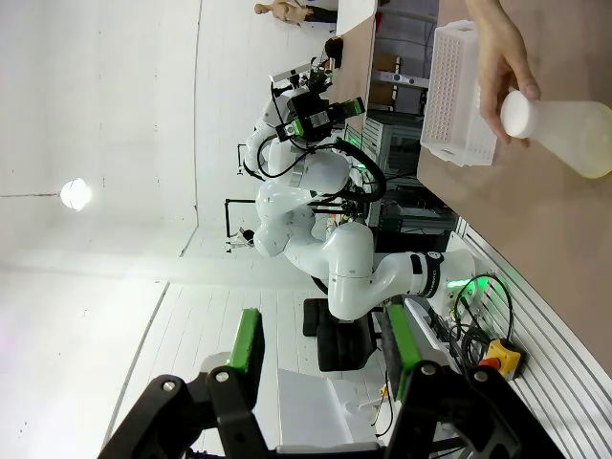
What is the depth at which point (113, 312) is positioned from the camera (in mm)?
2749

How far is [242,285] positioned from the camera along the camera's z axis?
349.0 cm

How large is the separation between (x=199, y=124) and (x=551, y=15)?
3.93m

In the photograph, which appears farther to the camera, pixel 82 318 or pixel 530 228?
pixel 82 318

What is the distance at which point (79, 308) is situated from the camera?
2671 mm

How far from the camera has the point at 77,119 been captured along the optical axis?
3499mm

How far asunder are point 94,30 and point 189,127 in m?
1.82

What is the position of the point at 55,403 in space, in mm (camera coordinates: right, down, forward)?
(-1766, 1187, 1753)

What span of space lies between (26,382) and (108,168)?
2851 millimetres

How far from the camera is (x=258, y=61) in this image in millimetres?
3613

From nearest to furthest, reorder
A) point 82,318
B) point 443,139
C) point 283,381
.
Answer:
1. point 443,139
2. point 283,381
3. point 82,318

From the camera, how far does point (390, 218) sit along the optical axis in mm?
2059

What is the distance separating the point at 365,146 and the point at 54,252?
11.922 feet

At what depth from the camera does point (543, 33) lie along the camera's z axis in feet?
1.35

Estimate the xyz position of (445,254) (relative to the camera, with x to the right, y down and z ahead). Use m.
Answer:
(0.371, 0.058, 0.889)

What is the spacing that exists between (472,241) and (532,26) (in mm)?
603

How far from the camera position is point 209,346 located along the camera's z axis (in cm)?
266.2

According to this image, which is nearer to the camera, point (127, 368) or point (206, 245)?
point (127, 368)

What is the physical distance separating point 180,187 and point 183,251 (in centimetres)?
83.9

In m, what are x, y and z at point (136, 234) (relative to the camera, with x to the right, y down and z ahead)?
(-2.171, 0.015, 4.021)

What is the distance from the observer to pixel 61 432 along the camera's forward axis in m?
1.57

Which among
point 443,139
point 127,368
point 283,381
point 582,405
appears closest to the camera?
point 582,405

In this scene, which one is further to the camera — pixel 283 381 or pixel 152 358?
pixel 152 358
